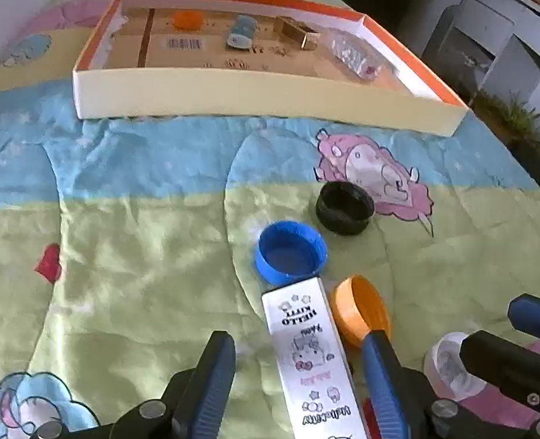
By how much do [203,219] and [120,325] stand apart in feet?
0.209

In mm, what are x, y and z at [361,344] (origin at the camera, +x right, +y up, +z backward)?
(34, -47, -126)

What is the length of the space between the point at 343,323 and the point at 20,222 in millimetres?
152

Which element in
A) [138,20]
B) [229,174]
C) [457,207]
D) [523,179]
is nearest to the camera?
[229,174]

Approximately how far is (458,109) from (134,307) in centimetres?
27.7

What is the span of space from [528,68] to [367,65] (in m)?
1.383

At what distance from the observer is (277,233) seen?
16.1 cm

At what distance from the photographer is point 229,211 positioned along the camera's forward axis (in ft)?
0.569

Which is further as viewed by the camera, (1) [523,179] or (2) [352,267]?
(1) [523,179]

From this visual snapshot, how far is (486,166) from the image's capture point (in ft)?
0.897

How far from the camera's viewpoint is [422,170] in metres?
0.235

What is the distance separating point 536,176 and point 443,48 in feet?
2.481

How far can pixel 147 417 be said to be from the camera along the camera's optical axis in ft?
0.237

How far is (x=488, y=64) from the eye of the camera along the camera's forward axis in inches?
49.06

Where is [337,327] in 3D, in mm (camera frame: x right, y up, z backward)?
(25, -41, -130)

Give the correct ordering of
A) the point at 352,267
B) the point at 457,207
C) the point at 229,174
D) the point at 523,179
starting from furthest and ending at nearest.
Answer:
the point at 523,179 > the point at 457,207 > the point at 229,174 > the point at 352,267

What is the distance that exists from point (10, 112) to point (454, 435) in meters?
0.283

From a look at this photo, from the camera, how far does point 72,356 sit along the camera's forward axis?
0.111m

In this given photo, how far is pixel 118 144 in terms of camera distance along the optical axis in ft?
0.612

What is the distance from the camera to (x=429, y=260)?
17.9 centimetres

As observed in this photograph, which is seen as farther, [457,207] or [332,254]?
[457,207]

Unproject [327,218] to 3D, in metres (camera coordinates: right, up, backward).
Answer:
(0.028, 0.001, -0.174)

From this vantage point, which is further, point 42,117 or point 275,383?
point 42,117
